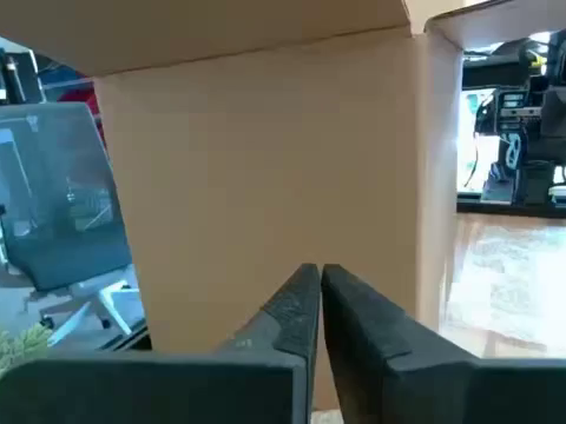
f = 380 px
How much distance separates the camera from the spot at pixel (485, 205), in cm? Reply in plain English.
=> The spot at pixel (485, 205) sits about 63.6 cm away.
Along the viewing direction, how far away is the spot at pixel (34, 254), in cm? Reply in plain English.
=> Somewhere near 123.8 cm.
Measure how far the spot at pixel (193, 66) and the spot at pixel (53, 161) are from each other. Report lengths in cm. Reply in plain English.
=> About 138.8 cm.
